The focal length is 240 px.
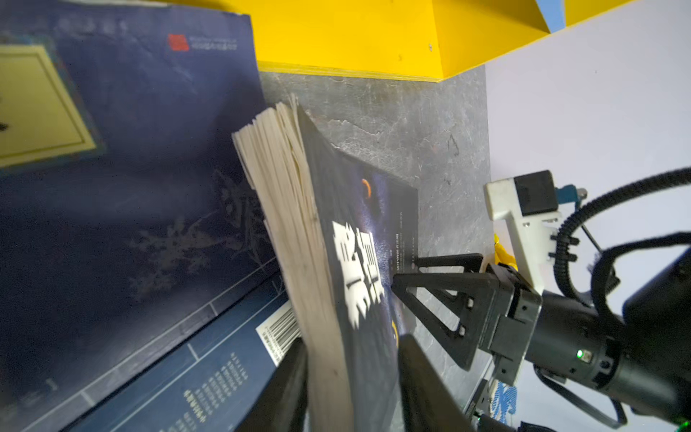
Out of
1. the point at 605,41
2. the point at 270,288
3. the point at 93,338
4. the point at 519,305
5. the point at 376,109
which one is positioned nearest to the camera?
the point at 93,338

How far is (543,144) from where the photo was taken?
551 millimetres

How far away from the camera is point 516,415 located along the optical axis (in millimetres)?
655

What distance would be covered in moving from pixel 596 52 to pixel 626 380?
2.002ft

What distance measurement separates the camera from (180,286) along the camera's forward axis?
11.6 cm

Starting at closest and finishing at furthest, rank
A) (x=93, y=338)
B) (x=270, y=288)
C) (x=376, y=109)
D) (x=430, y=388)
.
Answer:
(x=430, y=388)
(x=93, y=338)
(x=270, y=288)
(x=376, y=109)

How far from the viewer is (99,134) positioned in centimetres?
8.9

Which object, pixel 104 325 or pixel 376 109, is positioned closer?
pixel 104 325

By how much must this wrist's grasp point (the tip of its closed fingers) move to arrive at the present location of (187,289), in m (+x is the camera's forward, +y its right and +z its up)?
(0.024, -0.079, 0.016)

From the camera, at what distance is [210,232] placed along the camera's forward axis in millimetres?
124

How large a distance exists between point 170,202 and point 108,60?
0.052m

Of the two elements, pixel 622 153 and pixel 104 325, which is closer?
pixel 104 325

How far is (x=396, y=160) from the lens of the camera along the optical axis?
0.903 feet

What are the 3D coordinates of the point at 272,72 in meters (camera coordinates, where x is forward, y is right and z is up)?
(0.165, -0.052, 0.089)

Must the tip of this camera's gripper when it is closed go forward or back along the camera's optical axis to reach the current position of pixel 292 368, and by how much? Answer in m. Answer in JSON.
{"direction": "back", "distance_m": 0.020}

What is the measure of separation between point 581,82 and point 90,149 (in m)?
0.752

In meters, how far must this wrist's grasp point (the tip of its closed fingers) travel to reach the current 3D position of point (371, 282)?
0.077

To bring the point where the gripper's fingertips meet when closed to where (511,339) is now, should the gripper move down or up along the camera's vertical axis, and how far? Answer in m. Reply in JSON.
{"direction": "down", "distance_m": 0.033}

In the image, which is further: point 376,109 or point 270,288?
point 376,109

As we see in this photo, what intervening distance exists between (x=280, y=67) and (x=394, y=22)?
0.167 metres

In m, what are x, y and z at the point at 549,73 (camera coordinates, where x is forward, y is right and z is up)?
(0.535, 0.440, 0.286)

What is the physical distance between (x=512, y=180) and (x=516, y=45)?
0.656 ft

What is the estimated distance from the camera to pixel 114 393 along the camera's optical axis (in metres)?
0.100

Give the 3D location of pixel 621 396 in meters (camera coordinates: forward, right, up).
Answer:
(0.166, 0.187, -0.118)

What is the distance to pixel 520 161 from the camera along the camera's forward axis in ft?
1.905

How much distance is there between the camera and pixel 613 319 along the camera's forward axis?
0.565 ft

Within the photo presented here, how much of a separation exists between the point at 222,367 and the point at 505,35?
0.407 metres
